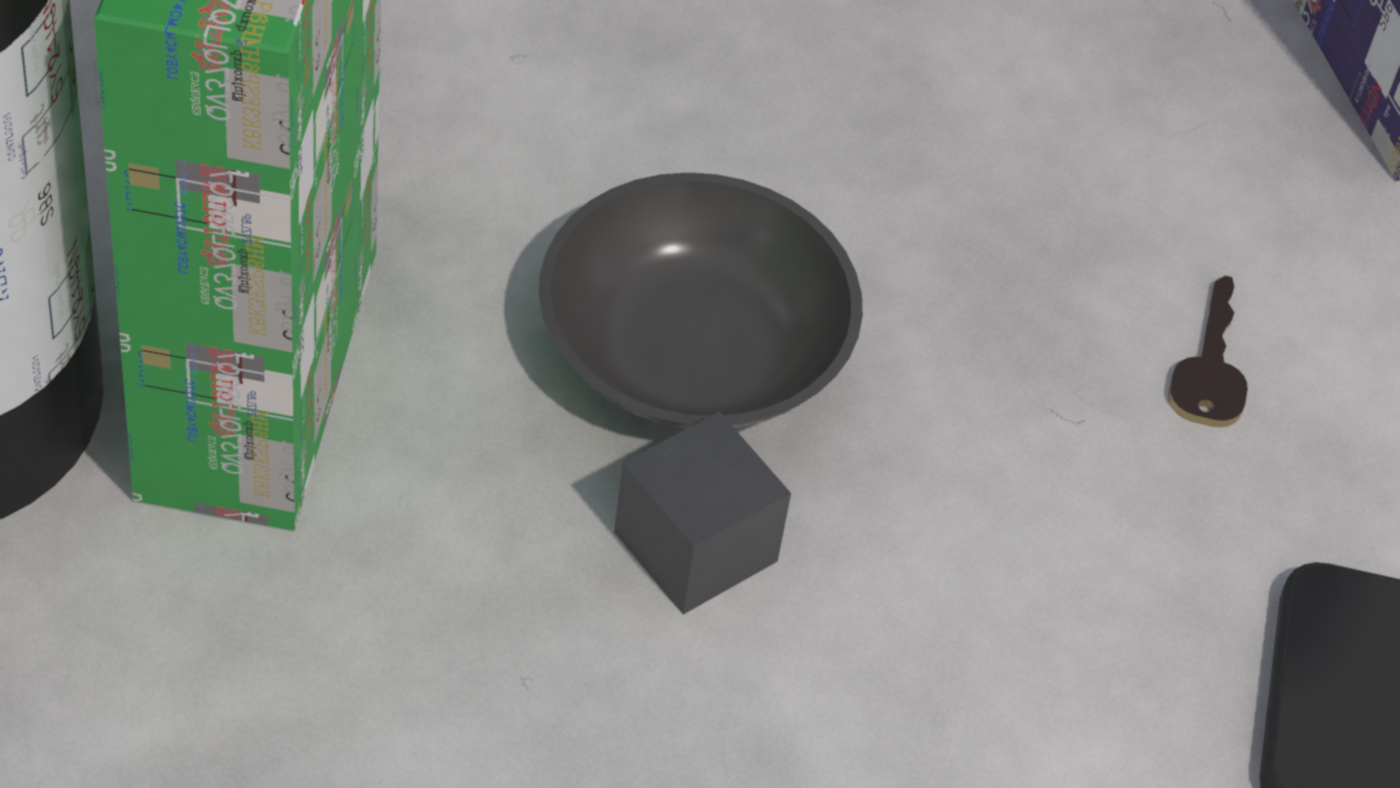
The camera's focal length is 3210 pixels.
How far away does point column 593, row 380 sit from the point where this was shot? Report lengths in metres.
approx. 0.796 m
How far does the camera sit from the box near column 237, row 236? Report lengths in metres.
approx. 0.700 m
what depth is the key near column 1211, row 371 at
Report lengths in metres.
approx. 0.840 m
Is it more than 2 m from the camera to the bowl near column 700, row 299?
no
